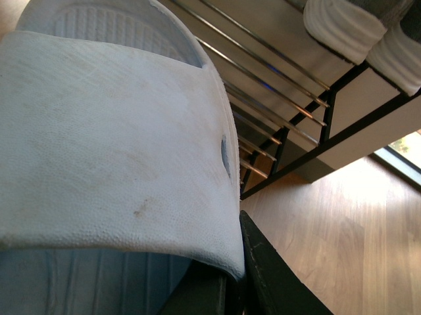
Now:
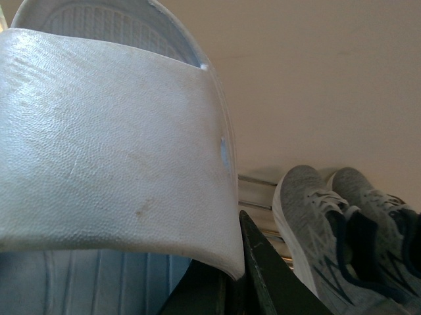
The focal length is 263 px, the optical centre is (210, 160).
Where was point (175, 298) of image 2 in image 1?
on the gripper
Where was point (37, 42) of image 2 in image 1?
moved
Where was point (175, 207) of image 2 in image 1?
moved
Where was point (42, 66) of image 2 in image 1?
moved
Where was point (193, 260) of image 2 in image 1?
on the gripper
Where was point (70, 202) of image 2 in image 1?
moved
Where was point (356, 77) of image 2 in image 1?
out of view
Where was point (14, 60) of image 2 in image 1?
moved
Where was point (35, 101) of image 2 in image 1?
moved
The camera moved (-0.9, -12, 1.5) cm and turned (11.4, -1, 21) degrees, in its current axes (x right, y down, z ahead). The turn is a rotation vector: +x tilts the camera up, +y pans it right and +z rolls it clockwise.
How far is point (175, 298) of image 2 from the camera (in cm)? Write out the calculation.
In image 1: it moves with the camera, so can't triangulate
Depth ≈ 5.7 cm
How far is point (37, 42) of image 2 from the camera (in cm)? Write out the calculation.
In image 1: it moved, so can't triangulate
Depth ≈ 6.9 cm
